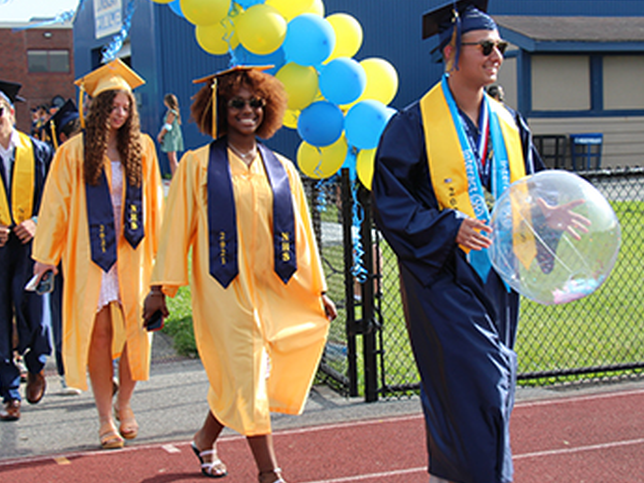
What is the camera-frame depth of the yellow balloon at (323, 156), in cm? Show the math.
Edges: (296, 154), (346, 154)
Real span parallel to the image plane ~ 31.1 cm
Span in pixels = 346 - 296 = 50 px
Focal length ~ 1030 px
Depth = focal length * real span / span in pixels = 1030 * 31.1 / 50 = 640.7 cm
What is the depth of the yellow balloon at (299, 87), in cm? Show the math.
Edges: (295, 63), (295, 111)
Real span parallel to the image plane ~ 28.5 cm
Span in pixels = 111 - 63 = 48 px
Depth = focal length * real span / span in pixels = 1030 * 28.5 / 48 = 611.6 cm
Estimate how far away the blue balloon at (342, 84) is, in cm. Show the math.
Edges: (342, 56), (342, 104)
Real span parallel to the image plane ~ 28.4 cm
Span in pixels = 104 - 56 = 48 px
Depth = focal length * real span / span in pixels = 1030 * 28.4 / 48 = 609.4 cm
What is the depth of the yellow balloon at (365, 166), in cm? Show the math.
Edges: (373, 148), (367, 189)
Real span parallel to the image plane ~ 25.2 cm
Span in pixels = sqrt((373 - 367)**2 + (189 - 148)**2) = 41 px
Depth = focal length * real span / span in pixels = 1030 * 25.2 / 41 = 633.1 cm
